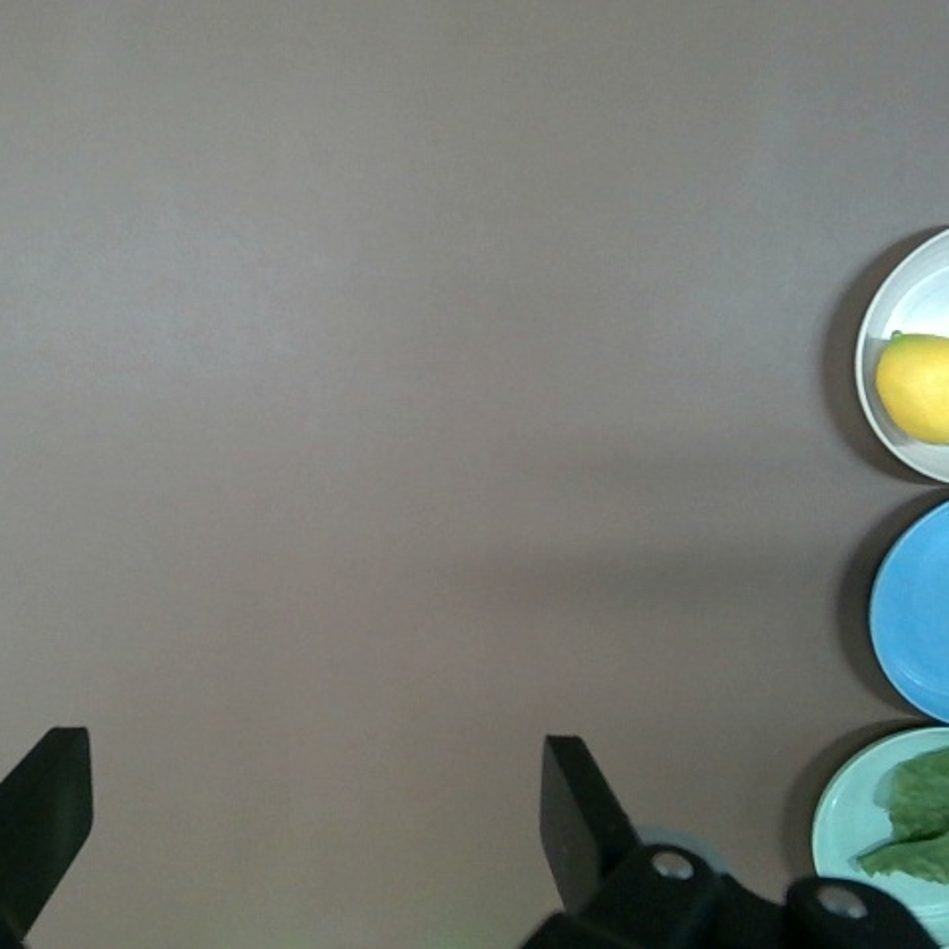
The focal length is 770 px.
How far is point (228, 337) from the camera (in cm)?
61.9
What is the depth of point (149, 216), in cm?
60.8
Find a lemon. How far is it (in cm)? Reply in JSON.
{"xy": [934, 384], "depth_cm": 53.6}
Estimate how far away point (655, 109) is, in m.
0.574
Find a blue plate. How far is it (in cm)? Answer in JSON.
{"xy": [934, 588], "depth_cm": 60.1}
